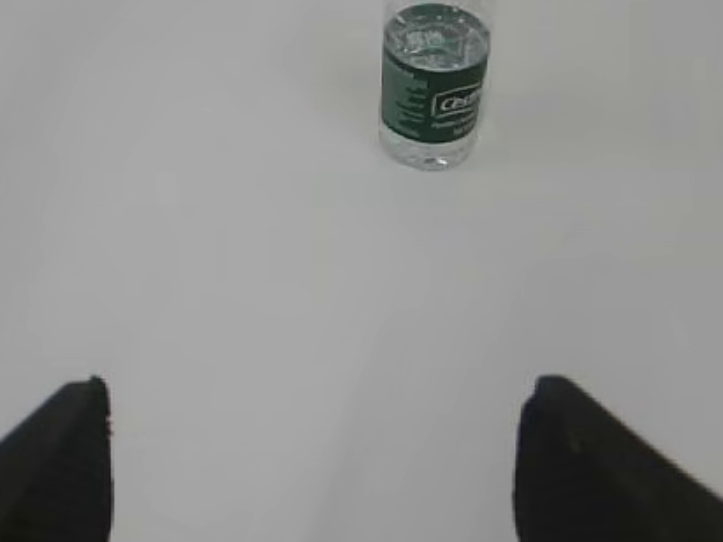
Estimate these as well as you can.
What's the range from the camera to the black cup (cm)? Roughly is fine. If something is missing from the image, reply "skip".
skip

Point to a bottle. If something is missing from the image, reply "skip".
<435, 21>

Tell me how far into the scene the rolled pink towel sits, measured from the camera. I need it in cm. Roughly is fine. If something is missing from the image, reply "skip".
skip

